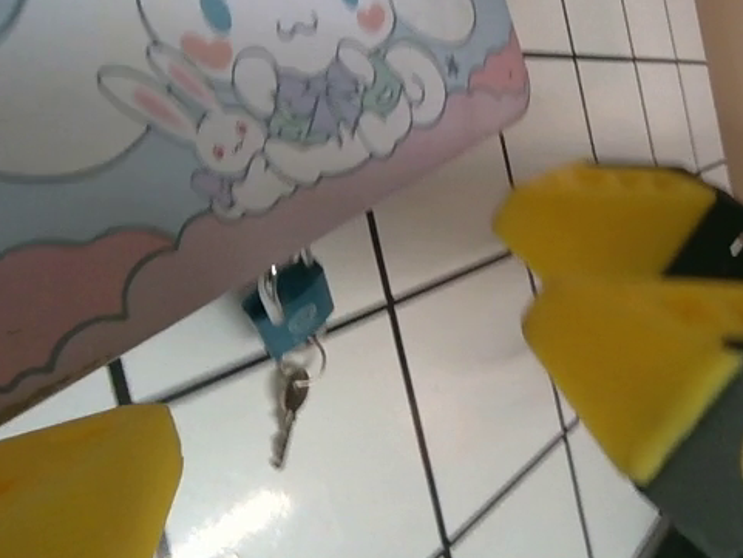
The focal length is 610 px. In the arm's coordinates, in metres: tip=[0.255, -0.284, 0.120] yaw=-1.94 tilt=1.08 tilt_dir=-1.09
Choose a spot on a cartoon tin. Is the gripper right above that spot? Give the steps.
Cartoon tin: at (195, 22)
Where the gripper would land: (317, 421)
Offset right in the picture ~ -0.035 m
Offset up in the picture ~ 0.067 m
Picture right, in the arm's axes = (cos(yaw), sin(yaw)) = (cos(-1.94), sin(-1.94)) = (-0.361, -0.933)
Picture up, in the arm's axes = (-sin(yaw), cos(yaw)) = (0.933, -0.361)
Move = offset right * picture right + offset up * picture up = -0.035 * (-0.361, -0.933) + 0.067 * (0.933, -0.361) = (0.075, 0.008) m
Goal = tip + move = (0.255, -0.284) + (0.075, 0.008) = (0.330, -0.276) m
Distance to move = sqrt(0.075**2 + 0.008**2) = 0.075 m
Lined up (within 0.02 m)? 0.075 >= 0.02, so no
